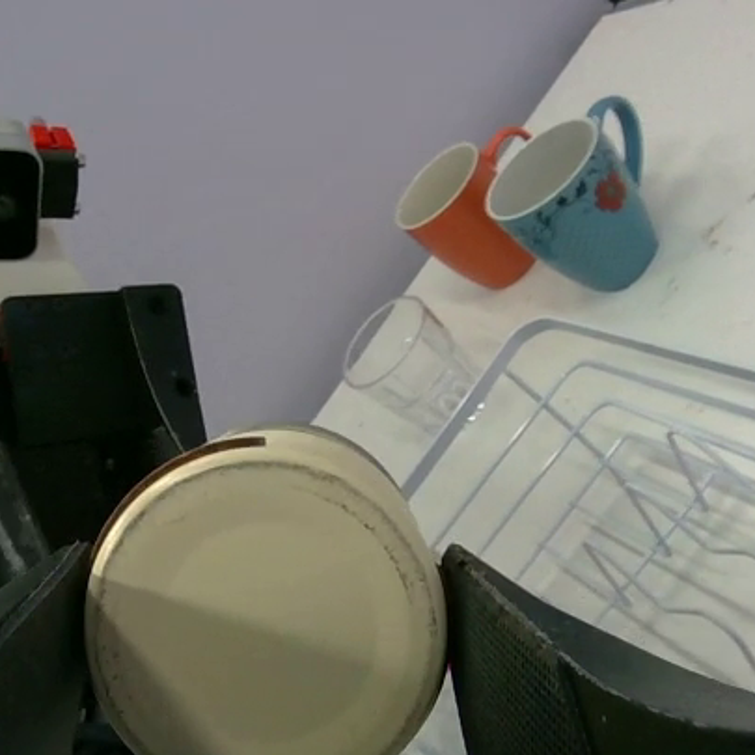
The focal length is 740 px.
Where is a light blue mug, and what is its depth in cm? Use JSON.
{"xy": [565, 196], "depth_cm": 45.0}
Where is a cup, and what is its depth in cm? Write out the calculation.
Position in the image: (403, 371)
Edge pixels: (385, 405), (438, 319)
Size in pixels = sqrt((438 - 385)**2 + (405 - 319)**2) = 101 px
Physical size ~ 7.3 cm
Depth = focal length * physical size / size in pixels = 740 * 7.3 / 101 = 53.5 cm
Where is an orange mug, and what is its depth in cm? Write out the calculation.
Position in the image: (440, 205)
Edge pixels: (460, 144), (466, 276)
Size in pixels = sqrt((466 - 460)**2 + (276 - 144)**2) = 132 px
Physical size ~ 10.4 cm
Depth = focal length * physical size / size in pixels = 740 * 10.4 / 132 = 58.3 cm
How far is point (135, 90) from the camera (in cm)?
63.1
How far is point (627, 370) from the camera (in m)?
0.471
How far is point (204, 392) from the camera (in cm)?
75.2
